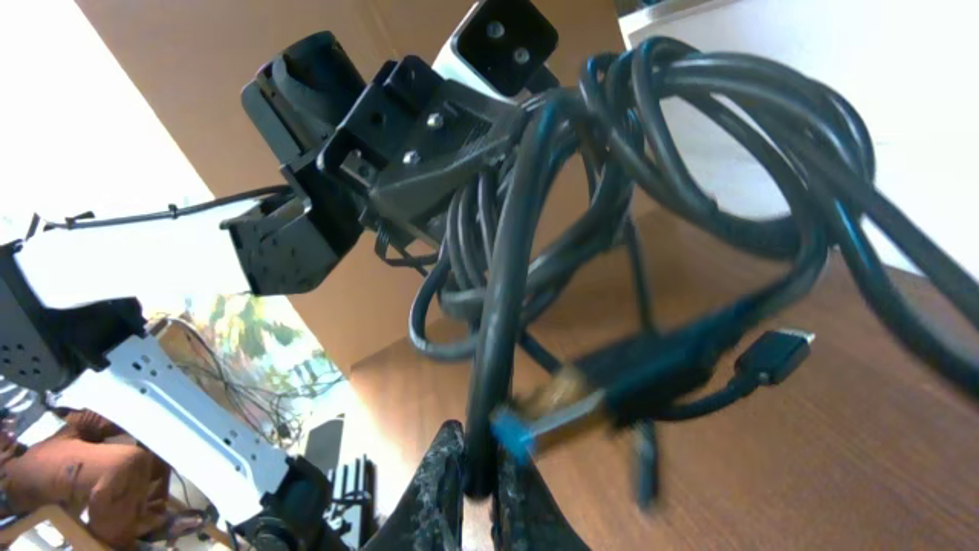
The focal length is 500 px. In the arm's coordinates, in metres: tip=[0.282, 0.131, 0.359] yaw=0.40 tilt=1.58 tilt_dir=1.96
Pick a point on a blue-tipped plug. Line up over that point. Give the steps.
Blue-tipped plug: at (528, 430)
Where the gripper would land: below the picture
Offset right in the picture ≈ 0.011 m
Offset up in the picture ≈ -0.005 m (as if seen from straight overhead; perspective puts the point's pixel above the landing spot)
Picture right, in the arm's axes = (cos(yaw), sin(yaw)) = (cos(0.40), sin(0.40)) = (0.921, 0.389)
Picture up, in the arm's axes = (-sin(yaw), cos(yaw)) = (-0.389, 0.921)
Move = offset right × picture right + offset up × picture up = 0.011 × (0.921, 0.389) + (-0.005) × (-0.389, 0.921) = (0.012, 0.000) m
Target = tip + move = (0.282, 0.131) + (0.012, 0.000) = (0.294, 0.131) m
Length of the move = √(0.012² + 0.000²) = 0.012 m
Lined up before the move (within 0.02 m)? 0.012 < 0.02, so yes
